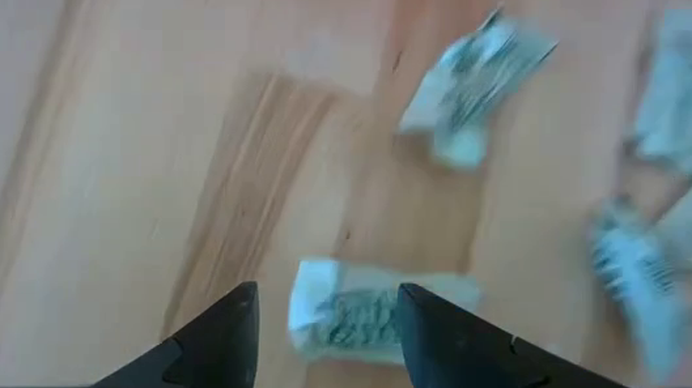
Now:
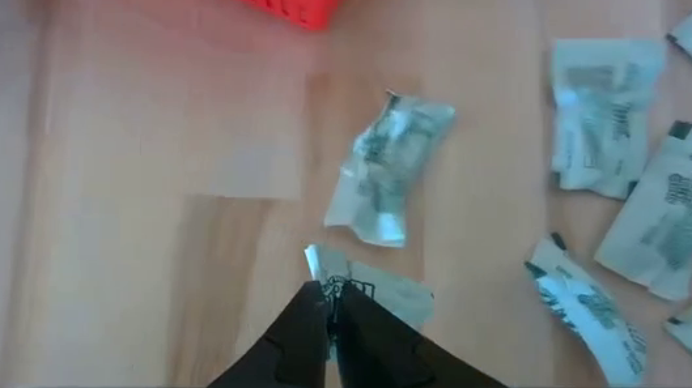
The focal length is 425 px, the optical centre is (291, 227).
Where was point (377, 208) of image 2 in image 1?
[458, 122]
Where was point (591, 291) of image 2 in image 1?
[658, 255]
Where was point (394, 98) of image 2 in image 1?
[495, 16]
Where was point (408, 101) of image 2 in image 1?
[509, 22]
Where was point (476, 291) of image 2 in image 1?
[531, 237]
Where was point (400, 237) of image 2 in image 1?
[477, 157]
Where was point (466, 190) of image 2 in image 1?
[543, 132]
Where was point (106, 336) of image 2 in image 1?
[128, 195]
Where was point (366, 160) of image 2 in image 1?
[454, 72]
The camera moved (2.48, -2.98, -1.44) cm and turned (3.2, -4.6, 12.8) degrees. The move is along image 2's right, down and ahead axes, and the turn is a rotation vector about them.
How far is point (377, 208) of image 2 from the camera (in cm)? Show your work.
Match in image 1: (458, 122)
Lens distortion: small
With the camera's turn undone = (458, 122) rotated by (-3.2, 4.6, -12.8) degrees = (470, 105)
Parallax in y = 105 - 208 = -103 px
Pixels from centre = 105 - 227 = -122 px
Depth = (focal length * move down - pixels from centre * move ahead) / parallax = (425 * (-2.98) - (-122) * (-1.44)) / (-103) = (-1266.5 - 175.68) / (-103) = -1442.18 / (-103) = 14.0 cm
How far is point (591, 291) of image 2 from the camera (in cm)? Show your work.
Match in image 1: (658, 255)
Lens distortion: small
With the camera's turn undone = (658, 255) rotated by (-3.2, 4.6, -12.8) degrees = (721, 189)
Parallax in x = 721 - 591 = 130 px
Pixels from centre = 721 - 291 = 430 px
Depth = (focal length * move right - pixels from centre * move ahead) / parallax = (425 * 2.48 - 430 * (-1.44)) / 130 = (1054 - (-619.2)) / 130 = 1673.2 / 130 = 12.9 cm
